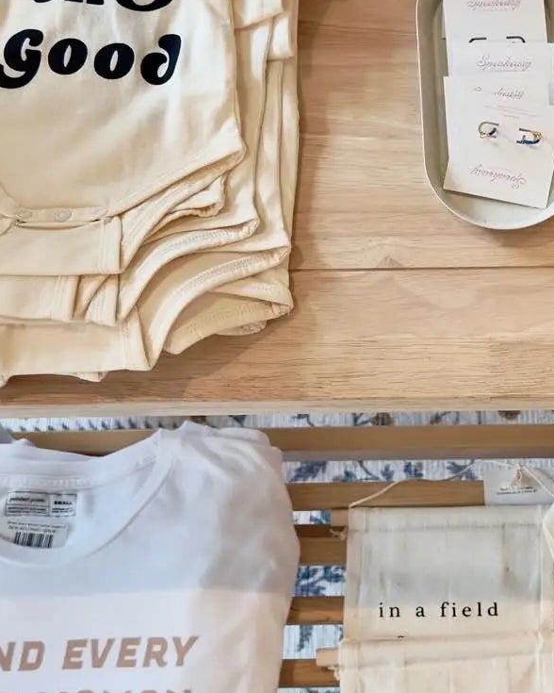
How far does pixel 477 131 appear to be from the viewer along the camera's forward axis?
0.92 meters

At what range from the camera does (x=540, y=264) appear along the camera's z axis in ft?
2.95

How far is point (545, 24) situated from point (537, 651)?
21.6 inches

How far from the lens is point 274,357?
2.95 feet

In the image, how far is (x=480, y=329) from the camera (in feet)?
2.91

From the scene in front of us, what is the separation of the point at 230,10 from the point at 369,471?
809mm

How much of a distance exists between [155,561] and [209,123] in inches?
16.2

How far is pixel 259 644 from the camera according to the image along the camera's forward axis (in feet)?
3.59

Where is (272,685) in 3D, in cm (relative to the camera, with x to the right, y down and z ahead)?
(0, 29, 109)

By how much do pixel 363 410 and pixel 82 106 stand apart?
0.30 m

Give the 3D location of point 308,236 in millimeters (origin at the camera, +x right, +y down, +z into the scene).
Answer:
(24, -81, 926)

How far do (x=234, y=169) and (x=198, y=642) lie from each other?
1.37 feet

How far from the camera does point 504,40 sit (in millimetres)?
937

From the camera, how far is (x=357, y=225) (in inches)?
36.4

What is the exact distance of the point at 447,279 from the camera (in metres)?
0.90

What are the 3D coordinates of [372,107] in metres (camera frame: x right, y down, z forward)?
(0.07, -0.18, 0.96)

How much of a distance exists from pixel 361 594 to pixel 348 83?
47 centimetres

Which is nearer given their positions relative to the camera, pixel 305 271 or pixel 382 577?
pixel 305 271

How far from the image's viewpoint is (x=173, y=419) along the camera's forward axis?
58.6 inches

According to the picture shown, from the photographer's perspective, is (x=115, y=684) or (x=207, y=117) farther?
(x=115, y=684)

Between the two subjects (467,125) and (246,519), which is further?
(246,519)
